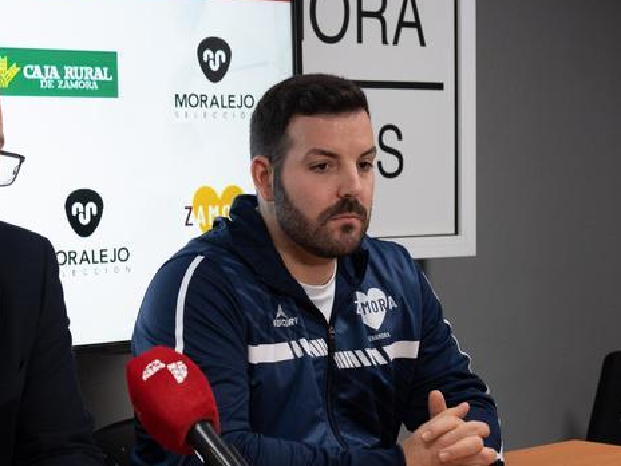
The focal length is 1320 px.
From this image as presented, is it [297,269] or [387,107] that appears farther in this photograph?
[387,107]

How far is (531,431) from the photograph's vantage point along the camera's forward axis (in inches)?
178

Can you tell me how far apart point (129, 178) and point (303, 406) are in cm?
90

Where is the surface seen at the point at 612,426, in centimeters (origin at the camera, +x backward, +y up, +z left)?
(-414, -58, -89)

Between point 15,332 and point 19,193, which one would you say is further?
point 19,193

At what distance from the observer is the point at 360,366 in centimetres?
250

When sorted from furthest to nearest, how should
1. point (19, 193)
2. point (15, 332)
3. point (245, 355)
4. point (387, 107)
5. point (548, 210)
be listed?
point (548, 210) > point (387, 107) > point (19, 193) > point (245, 355) > point (15, 332)

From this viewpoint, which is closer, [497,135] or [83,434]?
[83,434]

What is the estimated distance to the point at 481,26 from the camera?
437 centimetres

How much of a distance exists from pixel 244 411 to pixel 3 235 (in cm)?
53

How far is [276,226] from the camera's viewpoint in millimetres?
2518

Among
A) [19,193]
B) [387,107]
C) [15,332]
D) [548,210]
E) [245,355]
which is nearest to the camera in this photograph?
[15,332]

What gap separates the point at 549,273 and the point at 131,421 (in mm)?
2235

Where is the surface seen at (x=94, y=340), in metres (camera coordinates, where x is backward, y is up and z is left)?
(-3.00, -0.25, 0.49)

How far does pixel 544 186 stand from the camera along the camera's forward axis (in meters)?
4.57

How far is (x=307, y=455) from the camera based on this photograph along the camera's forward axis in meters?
2.11

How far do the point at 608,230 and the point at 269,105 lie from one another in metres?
2.45

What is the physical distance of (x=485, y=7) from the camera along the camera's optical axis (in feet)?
14.3

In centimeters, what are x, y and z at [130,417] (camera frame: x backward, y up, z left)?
(-323, -45, 44)

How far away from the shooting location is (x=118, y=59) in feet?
10.0

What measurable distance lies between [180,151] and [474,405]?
41.0 inches

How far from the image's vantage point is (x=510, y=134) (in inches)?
176

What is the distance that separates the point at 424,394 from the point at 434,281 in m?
1.63
